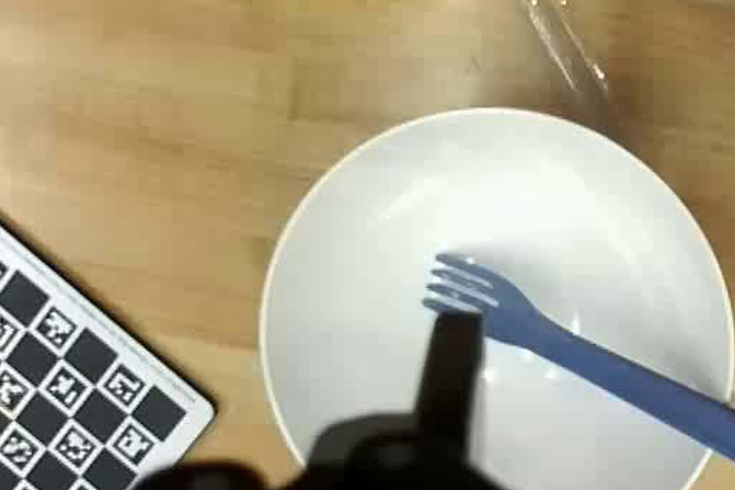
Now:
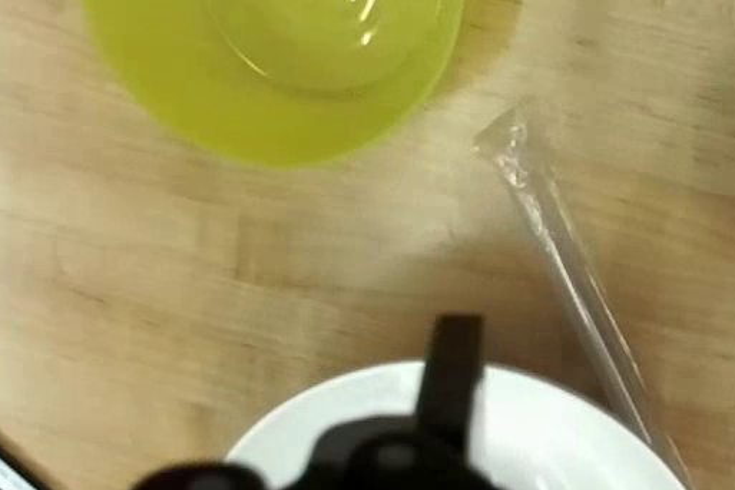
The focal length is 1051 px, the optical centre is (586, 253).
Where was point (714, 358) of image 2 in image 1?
[706, 152]
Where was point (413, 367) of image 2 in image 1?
[448, 118]
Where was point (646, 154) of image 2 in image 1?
out of view
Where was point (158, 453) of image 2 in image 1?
[227, 288]
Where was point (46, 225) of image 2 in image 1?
[130, 84]
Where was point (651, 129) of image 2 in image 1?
out of view
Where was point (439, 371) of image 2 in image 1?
on the gripper
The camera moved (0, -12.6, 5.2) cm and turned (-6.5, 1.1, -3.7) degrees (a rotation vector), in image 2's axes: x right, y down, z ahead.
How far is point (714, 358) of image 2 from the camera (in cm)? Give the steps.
Same point in image 1: (706, 152)
Lens distortion: small
With the camera's turn undone = (706, 152) rotated by (6.5, -1.1, 3.7) degrees = (698, 38)
Parallax in y = 38 - 358 = -320 px
Pixels from centre = 38 - 253 = -215 px
Depth = (focal length * move down - pixels from centre * move ahead) / parallax = (1051 * (-12.6) - (-215) * 5.2) / (-320) = (-13242.6 - (-1118)) / (-320) = -12124.6 / (-320) = 37.9 cm
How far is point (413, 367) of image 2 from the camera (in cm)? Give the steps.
Same point in image 1: (448, 118)
Lens distortion: small
With the camera's turn undone = (448, 118) rotated by (6.5, -1.1, 3.7) degrees = (437, -16)
Parallax in y = -16 - 367 = -383 px
Pixels from centre = -16 - 253 = -269 px
Depth = (focal length * move down - pixels from centre * move ahead) / parallax = (1051 * (-12.6) - (-269) * 5.2) / (-383) = (-13242.6 - (-1398.8)) / (-383) = -11843.8 / (-383) = 30.9 cm
